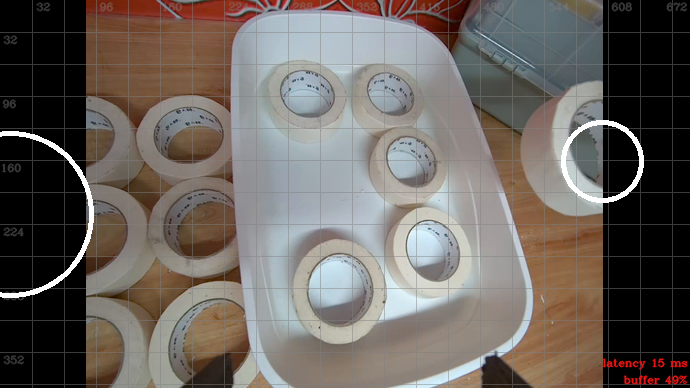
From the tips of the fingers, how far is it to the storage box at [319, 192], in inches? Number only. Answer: 12.4
